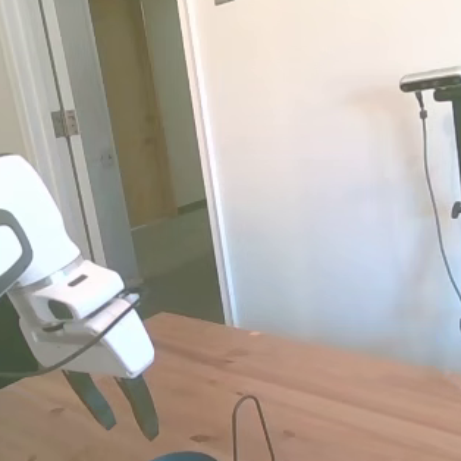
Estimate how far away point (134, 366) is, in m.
0.58
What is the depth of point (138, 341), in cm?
59.2
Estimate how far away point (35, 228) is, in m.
0.58
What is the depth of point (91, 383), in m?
0.70
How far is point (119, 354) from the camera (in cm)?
57.7
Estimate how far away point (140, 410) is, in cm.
64.2
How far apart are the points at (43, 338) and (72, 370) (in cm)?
5.2
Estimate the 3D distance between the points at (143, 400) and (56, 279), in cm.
16.7
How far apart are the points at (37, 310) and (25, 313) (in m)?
0.02
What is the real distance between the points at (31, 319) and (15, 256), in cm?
9.3
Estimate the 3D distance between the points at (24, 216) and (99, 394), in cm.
25.5
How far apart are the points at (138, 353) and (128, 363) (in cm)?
1.5
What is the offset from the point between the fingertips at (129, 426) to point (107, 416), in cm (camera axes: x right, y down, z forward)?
-3.2, -0.5, 2.4
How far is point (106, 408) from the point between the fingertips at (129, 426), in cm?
4.4
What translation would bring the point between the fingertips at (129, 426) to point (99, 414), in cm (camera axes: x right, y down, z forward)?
-4.1, -1.0, 1.5
